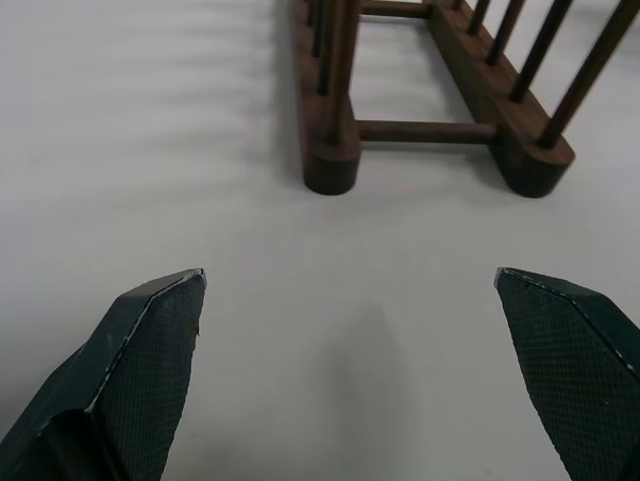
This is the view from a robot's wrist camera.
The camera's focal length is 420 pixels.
farther target (the point at (431, 49), the point at (270, 122)) = the point at (431, 49)
sensor-to-point at (125, 455) distance = 6 centimetres
further back: the point at (454, 217) or the point at (559, 307) = the point at (454, 217)
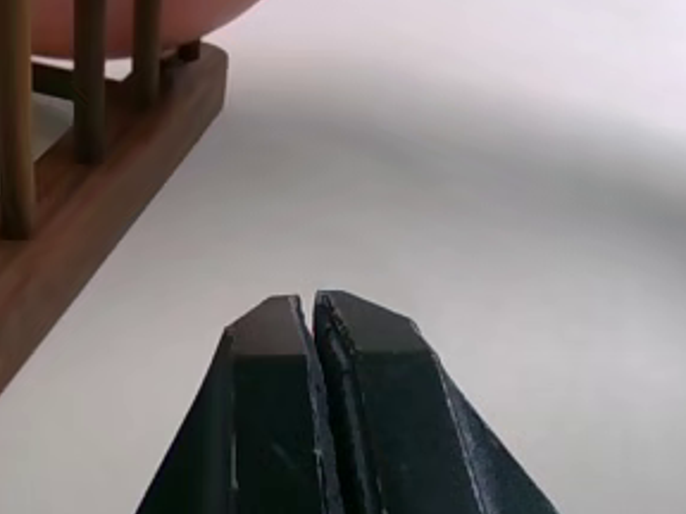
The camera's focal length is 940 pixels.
farther target (the point at (296, 458), the point at (148, 339)) = the point at (148, 339)
sensor-to-point at (22, 212) distance = 19 centimetres
further back: the point at (27, 134) or the point at (575, 262) = the point at (575, 262)
